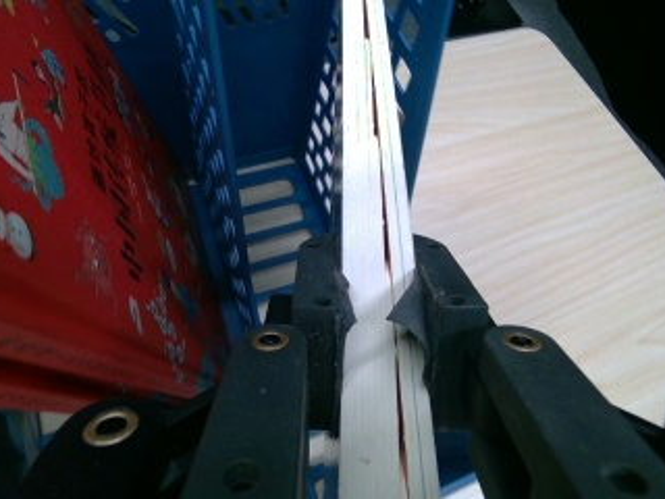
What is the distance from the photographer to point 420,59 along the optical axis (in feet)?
0.583

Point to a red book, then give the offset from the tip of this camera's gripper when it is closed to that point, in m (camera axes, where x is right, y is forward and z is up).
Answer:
[17, 188], offset (-0.065, -0.035, 0.018)

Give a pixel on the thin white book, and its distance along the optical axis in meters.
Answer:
(368, 188), 0.111 meters

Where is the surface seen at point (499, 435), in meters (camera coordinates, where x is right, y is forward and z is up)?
(0.026, 0.070, -0.029)

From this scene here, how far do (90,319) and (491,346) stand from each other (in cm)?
7.7

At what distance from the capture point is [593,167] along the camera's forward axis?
1.416 feet

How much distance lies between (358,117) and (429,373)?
0.078 meters

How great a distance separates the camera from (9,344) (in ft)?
0.233

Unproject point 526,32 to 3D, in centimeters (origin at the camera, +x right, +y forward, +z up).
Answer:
(21.9, 50.7, 24.5)

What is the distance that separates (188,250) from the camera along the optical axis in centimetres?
26.0

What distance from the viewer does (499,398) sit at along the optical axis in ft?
0.216

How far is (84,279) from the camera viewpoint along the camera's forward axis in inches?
4.52

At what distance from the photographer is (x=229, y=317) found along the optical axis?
0.308 m

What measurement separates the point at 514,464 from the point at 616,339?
35.0 cm

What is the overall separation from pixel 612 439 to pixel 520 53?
525 mm

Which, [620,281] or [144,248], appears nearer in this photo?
[144,248]

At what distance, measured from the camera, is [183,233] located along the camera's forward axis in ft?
0.873

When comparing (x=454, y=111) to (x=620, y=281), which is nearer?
(x=620, y=281)

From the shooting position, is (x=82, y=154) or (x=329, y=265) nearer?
(x=329, y=265)
